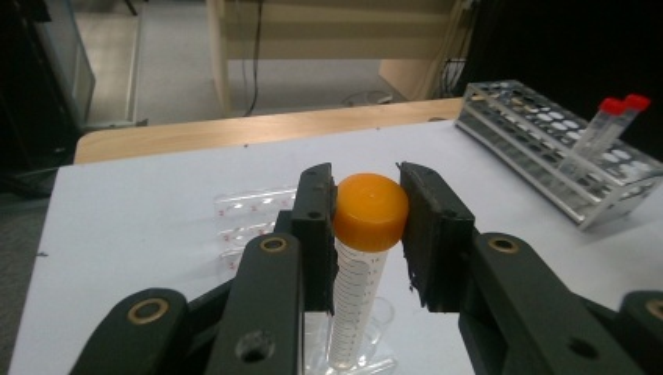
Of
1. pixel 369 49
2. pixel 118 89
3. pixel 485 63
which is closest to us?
pixel 485 63

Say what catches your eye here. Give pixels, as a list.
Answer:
- clear rack (250, 224)
- orange-capped tube (360, 274)

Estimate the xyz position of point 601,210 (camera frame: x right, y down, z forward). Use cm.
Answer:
(30.4, 2.5, 37.8)

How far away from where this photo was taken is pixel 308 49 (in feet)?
5.055

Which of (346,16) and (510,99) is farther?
(346,16)

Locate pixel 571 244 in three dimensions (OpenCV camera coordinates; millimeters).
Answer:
(271, 64, 379)

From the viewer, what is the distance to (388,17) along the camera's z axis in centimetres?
156.6

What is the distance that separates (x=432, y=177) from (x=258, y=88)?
2.073 m

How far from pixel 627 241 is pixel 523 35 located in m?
1.150

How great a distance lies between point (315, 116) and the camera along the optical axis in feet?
1.824

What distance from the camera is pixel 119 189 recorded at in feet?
1.157

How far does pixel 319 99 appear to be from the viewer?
6.681 ft

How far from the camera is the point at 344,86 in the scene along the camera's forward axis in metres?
2.213

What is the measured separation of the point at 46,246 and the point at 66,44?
4.754 ft

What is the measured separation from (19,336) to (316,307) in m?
0.273

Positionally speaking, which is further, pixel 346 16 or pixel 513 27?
pixel 346 16

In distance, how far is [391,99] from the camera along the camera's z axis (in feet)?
7.118

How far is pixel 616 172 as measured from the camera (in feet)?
1.206
